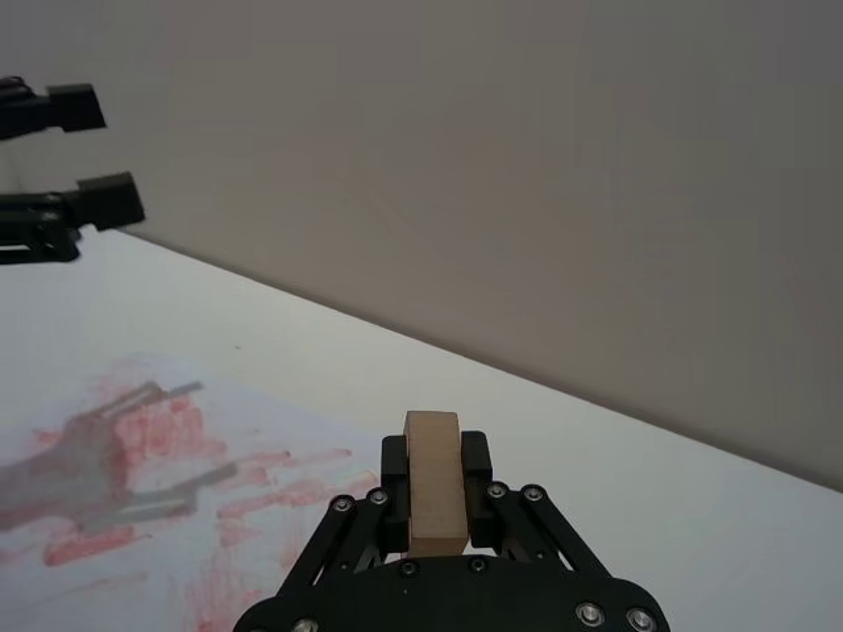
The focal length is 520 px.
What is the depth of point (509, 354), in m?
0.403
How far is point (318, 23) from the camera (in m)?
0.339
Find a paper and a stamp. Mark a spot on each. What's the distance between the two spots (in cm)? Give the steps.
Paper: at (158, 448), depth: about 32.4 cm
Stamp: at (435, 494), depth: about 15.2 cm
Offset across the image: about 17.1 cm
Depth offset = 32.4 - 15.2 = 17.2 cm
Straight-line distance = sqrt(offset across the image^2 + depth offset^2) = sqrt(17.1^2 + 17.2^2) = 24.3 cm
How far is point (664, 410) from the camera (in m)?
0.363
